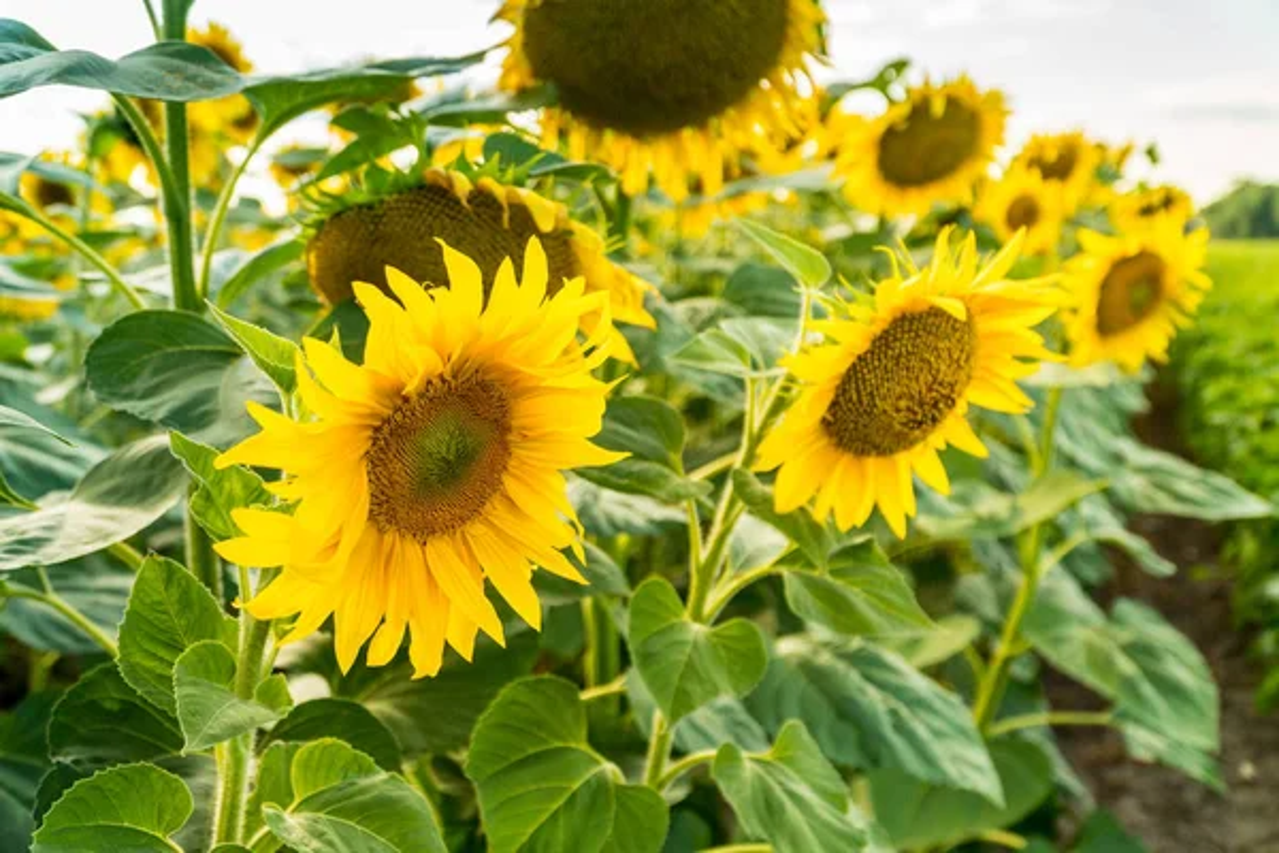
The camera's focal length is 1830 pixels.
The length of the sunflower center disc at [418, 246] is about 13.4 centimetres.
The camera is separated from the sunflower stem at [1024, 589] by 159.3 centimetres.
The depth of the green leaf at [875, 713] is 112.7 centimetres.
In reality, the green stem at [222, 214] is 0.7 centimetres wide.
